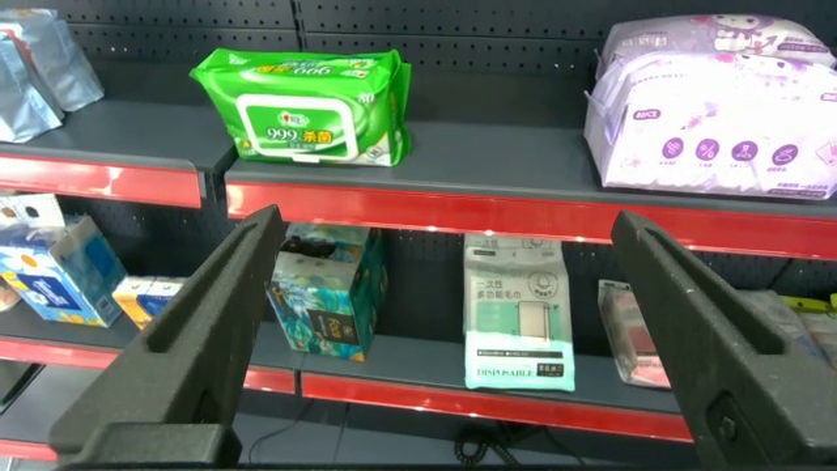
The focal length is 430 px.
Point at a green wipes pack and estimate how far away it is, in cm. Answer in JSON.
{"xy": [302, 105], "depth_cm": 39.8}
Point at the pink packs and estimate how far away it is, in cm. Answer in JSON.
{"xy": [713, 111], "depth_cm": 36.5}
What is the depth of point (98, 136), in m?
0.483
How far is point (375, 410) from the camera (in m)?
1.001
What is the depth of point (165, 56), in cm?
66.8
